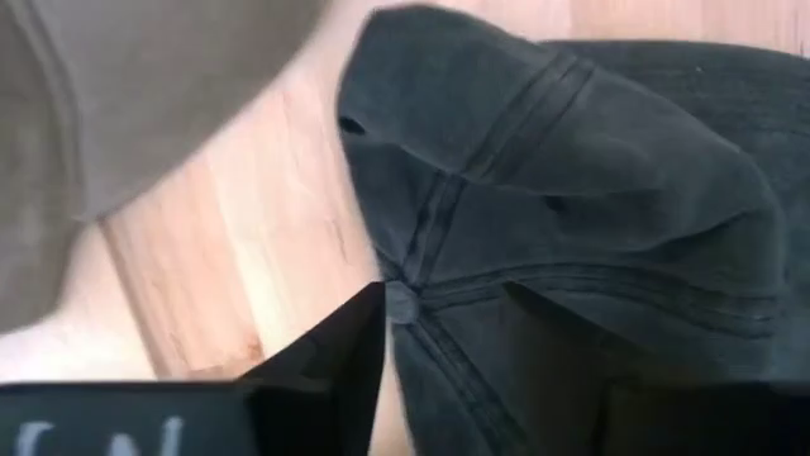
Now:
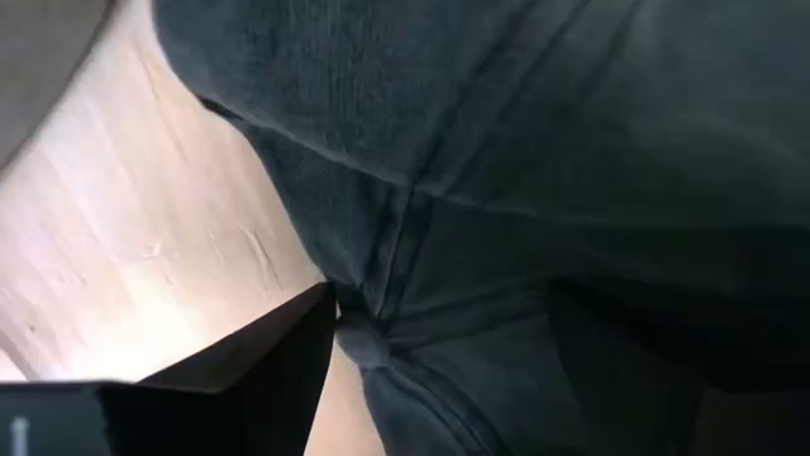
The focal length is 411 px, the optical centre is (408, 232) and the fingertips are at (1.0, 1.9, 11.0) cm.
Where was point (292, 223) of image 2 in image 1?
[363, 218]
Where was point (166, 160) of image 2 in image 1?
[285, 165]
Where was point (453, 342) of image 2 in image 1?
[461, 308]
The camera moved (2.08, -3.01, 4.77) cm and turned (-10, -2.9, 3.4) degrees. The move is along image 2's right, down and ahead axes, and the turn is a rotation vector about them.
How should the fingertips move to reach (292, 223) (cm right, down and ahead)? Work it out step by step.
Same point in image 1: (363, 218)
Lens distortion: small
With the camera's turn undone = (363, 218) rotated by (10, 2.9, -3.4) degrees = (380, 147)
Parallax in x = 380 - 292 = 88 px
Pixels from centre = 380 - 408 = -28 px
Depth = (focal length · move right - pixels from centre · move ahead) / parallax = (411 · 2.08 - (-28) · 4.77) / 88 = (854.88 - (-133.56)) / 88 = 988.44 / 88 = 11.2 cm
Right of the camera = (x - centre x) · depth / focal length = (292 - 408) · 11.2 / 411 = -3.2 cm
Down from the camera = (y - centre y) · depth / focal length = (223 - 232) · 11.2 / 411 = -0.2 cm
Offset = (right, down, depth) - fingertips = (-3.2, -0.2, 11.2) - (1.0, 1.9, 11.0) = (-4.2, -2.1, 0.2) cm
If I closed now, would that point be between the fingertips? no
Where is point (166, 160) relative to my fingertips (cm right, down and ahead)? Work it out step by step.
Same point in image 1: (285, 165)
Lens distortion: small
With the camera's turn undone = (285, 165) rotated by (10, 2.9, -3.4) degrees = (297, 97)
Parallax in x = 297 - 166 = 131 px
Pixels from centre = 297 - 408 = -111 px
Depth = (focal length · move right - pixels from centre · move ahead) / parallax = (411 · 2.08 - (-111) · 4.77) / 131 = (854.88 - (-529.47)) / 131 = 1384.35 / 131 = 10.6 cm
Right of the camera = (x - centre x) · depth / focal length = (166 - 408) · 10.6 / 411 = -6.2 cm
Down from the camera = (y - centre y) · depth / focal length = (160 - 232) · 10.6 / 411 = -1.9 cm
Offset = (right, down, depth) - fingertips = (-6.2, -1.9, 10.6) - (1.0, 1.9, 11.0) = (-7.2, -3.8, -0.4) cm
If I closed now, would that point be between the fingertips? no
